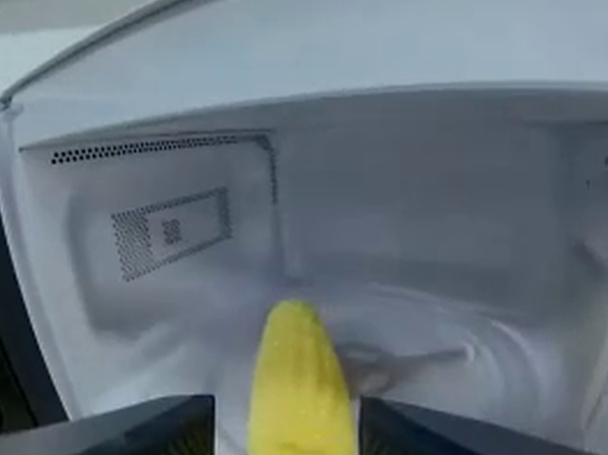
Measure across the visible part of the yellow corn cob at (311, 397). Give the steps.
True span ≈ 4.7 cm
Endpoints: (250, 397), (350, 397)
Apparent span = 350 − 250 = 100 px
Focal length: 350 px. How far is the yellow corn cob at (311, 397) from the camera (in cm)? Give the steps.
Depth = focal length × true span ÷ apparent span = 350 × 4.7 ÷ 100 = 16.4 cm
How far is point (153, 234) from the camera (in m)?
0.293
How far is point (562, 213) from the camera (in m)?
0.246
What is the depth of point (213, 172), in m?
0.337
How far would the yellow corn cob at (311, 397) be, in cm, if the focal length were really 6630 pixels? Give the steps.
Depth = focal length × true span ÷ apparent span = 6630 × 4.7 ÷ 100 = 311.6 cm
